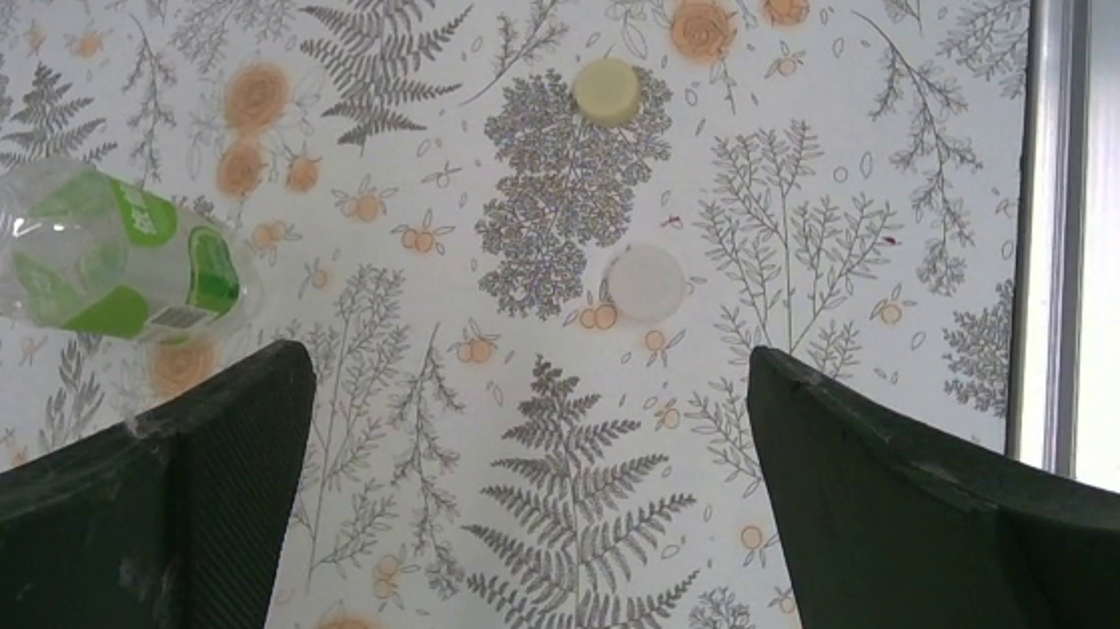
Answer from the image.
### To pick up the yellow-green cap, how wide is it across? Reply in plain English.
From the image, the width of the yellow-green cap is estimated at 32 mm.

